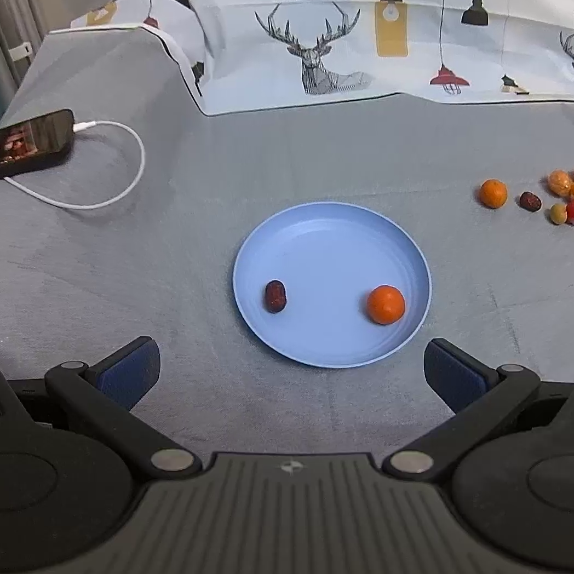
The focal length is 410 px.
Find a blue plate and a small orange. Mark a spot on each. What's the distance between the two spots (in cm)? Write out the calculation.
Blue plate: pixel (329, 251), depth ≈ 43.3 cm
Small orange: pixel (387, 306), depth ≈ 37.2 cm
Difference in the image plane ≈ 7.1 cm
Depth difference = 43.3 - 37.2 = 6.1 cm
Total distance = √(difference in the image plane² + depth difference²) = √(7.1² + 6.1²) = 9.4 cm
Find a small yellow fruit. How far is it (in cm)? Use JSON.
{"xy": [557, 212], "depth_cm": 45.8}
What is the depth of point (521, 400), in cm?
7.5
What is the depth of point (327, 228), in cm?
45.1
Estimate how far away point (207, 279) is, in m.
0.40
